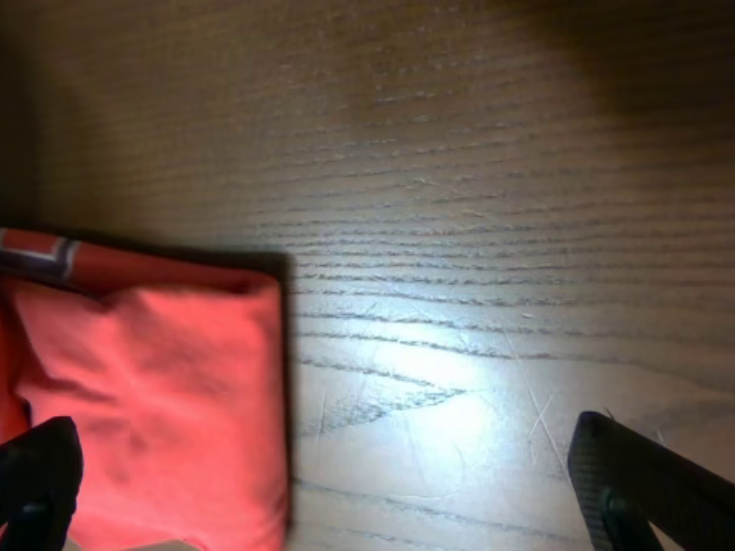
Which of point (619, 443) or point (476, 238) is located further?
point (476, 238)

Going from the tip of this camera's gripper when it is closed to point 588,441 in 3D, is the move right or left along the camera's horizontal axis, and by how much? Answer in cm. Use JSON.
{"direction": "right", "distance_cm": 4.9}

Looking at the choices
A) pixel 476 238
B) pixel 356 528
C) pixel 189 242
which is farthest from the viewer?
pixel 356 528

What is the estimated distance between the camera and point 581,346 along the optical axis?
6.83 inches

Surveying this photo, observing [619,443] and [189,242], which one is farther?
[189,242]

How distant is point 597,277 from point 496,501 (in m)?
0.100

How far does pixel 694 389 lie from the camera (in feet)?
0.560

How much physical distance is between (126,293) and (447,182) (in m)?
0.131

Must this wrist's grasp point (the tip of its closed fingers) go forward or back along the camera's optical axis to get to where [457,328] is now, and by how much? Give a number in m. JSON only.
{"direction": "forward", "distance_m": 0.086}

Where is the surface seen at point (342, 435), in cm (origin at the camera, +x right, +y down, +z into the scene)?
(-1.1, 6.7, 20.9)

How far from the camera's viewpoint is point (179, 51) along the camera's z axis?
16.7 centimetres

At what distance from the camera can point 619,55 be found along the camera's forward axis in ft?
0.466

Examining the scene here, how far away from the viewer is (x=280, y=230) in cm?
18.2

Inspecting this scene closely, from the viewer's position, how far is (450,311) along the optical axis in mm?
179

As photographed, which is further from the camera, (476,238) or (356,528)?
(356,528)

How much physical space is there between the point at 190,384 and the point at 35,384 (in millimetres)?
72

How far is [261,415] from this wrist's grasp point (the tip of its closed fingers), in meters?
0.114

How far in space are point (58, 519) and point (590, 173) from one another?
158 mm

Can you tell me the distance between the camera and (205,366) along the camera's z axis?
19.3 cm

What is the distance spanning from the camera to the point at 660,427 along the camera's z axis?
6.99 inches

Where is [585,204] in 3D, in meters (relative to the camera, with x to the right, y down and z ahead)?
(0.066, -0.022, 0.157)

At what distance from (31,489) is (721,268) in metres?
0.182

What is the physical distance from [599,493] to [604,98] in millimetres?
108

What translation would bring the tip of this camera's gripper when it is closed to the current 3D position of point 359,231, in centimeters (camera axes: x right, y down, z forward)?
(0.6, -5.0, 8.2)

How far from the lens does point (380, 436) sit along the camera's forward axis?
0.205 m

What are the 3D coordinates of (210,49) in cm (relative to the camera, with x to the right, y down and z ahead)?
(-5.4, -7.7, 16.4)

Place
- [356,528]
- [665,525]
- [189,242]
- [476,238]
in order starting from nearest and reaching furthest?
1. [665,525]
2. [476,238]
3. [189,242]
4. [356,528]
